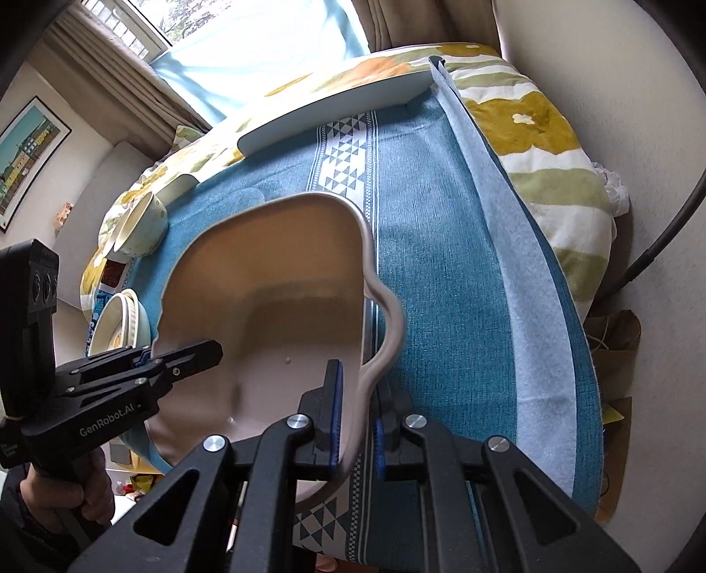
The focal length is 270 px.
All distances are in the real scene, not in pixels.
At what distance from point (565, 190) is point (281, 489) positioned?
1.544 ft

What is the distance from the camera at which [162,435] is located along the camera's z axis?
0.12 m

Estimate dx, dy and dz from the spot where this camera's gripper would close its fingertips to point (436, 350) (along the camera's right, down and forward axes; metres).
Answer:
(0.043, -0.010, 0.008)

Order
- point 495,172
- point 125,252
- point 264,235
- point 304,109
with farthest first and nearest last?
point 125,252, point 304,109, point 264,235, point 495,172

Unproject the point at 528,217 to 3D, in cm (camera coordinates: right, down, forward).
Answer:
(7.8, -3.7, 9.9)

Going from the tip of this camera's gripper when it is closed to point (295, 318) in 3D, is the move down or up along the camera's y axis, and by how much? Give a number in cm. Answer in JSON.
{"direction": "up", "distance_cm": 2.5}

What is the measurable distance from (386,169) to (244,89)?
1.53 m

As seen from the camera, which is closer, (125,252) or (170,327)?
(170,327)

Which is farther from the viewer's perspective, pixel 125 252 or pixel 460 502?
pixel 125 252

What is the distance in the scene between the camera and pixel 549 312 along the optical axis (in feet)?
0.30

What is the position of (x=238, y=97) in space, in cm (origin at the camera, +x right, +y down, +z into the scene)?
(-65.9, -117.1, 112.3)

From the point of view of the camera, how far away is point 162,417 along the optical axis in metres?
0.13

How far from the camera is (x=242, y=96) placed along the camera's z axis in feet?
3.66

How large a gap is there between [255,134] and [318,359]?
290 millimetres

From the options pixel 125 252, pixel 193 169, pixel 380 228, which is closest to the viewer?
pixel 380 228

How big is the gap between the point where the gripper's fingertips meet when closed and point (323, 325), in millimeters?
46

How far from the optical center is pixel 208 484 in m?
0.05

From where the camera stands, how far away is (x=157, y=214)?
313mm

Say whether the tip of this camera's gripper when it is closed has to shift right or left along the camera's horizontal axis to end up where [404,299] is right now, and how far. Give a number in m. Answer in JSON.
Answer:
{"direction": "right", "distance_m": 0.029}

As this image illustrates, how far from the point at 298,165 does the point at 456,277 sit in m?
0.21

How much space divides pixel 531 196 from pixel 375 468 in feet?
1.35

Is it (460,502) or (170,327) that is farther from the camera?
(170,327)

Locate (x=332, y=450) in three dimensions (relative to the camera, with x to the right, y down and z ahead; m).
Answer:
(-0.006, 0.043, 0.070)

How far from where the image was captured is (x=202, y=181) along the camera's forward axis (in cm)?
34.2

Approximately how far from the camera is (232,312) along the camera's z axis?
187mm

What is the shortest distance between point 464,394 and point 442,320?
0.04 metres

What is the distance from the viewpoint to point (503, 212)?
0.12 m
